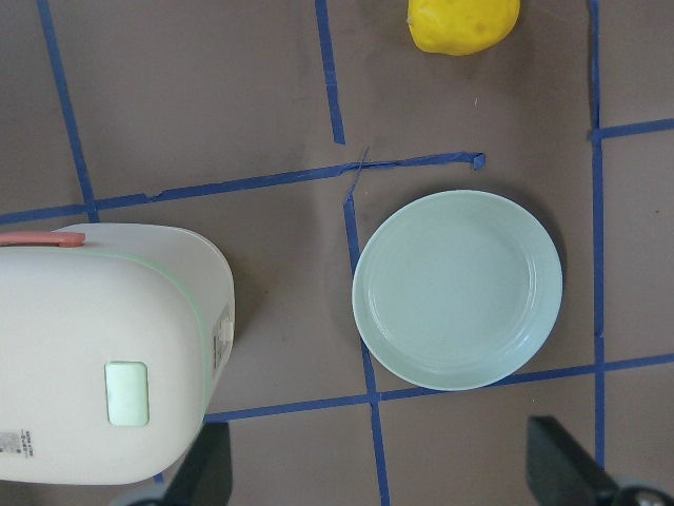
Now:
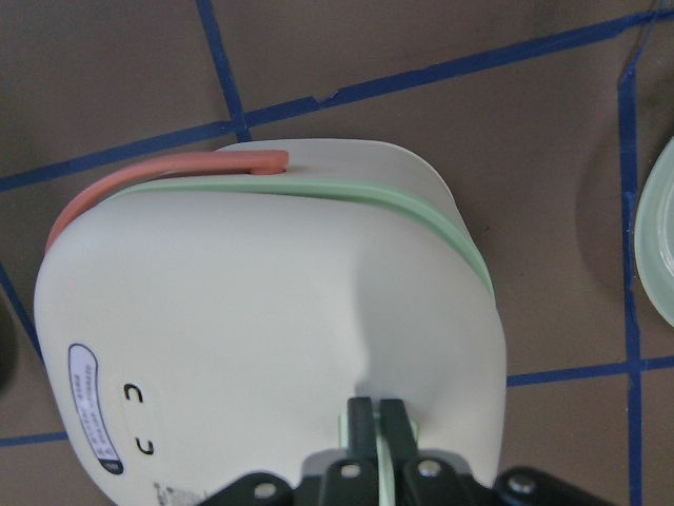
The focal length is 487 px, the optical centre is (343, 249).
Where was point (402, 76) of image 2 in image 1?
[206, 186]
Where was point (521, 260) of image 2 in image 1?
[290, 316]
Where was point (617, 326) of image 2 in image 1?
[358, 366]
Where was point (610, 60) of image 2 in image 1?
[337, 189]
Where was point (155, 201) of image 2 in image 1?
out of view
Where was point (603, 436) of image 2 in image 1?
[357, 453]
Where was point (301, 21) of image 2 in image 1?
[138, 145]
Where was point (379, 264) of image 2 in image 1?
[117, 302]
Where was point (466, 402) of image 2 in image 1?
[168, 385]
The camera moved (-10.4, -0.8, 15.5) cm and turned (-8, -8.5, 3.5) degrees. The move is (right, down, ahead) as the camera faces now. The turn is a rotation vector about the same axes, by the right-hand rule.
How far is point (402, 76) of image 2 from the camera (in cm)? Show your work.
Match in image 1: (206, 186)
Lens distortion: small
Without the rotation = (206, 186) rotated by (8, 8.5, -3.5) degrees = (273, 125)
Parallax in x = 273 - 402 = -129 px
Pixels from centre = 273 - 343 = -70 px
Depth = (focal length * move right - pixels from centre * move ahead) / parallax = (487 * (-10.4) - (-70) * 15.5) / (-129) = (-5064.8 - (-1085)) / (-129) = -3979.8 / (-129) = 30.9 cm
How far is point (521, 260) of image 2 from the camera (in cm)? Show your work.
Match in image 1: (290, 316)
Lens distortion: small
Without the rotation = (290, 316) rotated by (8, 8.5, -3.5) degrees = (365, 248)
Parallax in x = 365 - 521 = -156 px
Pixels from centre = 365 - 343 = 22 px
Depth = (focal length * move right - pixels from centre * move ahead) / parallax = (487 * (-10.4) - 22 * 15.5) / (-156) = (-5064.8 - 341) / (-156) = -5405.8 / (-156) = 34.7 cm
